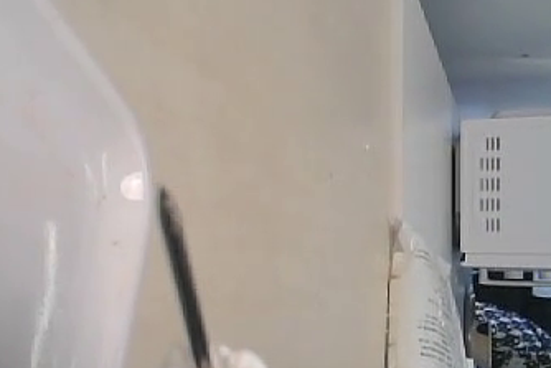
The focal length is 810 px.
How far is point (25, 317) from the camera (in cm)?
22.4
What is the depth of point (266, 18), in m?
0.465
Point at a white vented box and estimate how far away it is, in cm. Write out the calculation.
Location: (525, 180)
Edges: (527, 117), (527, 269)
Span in the image = 269 - 117 = 152 px
Physical span ≈ 28.8 cm
Depth = focal length · physical span / span in the image = 810 · 28.8 / 152 = 153.5 cm
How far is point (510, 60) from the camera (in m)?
1.694
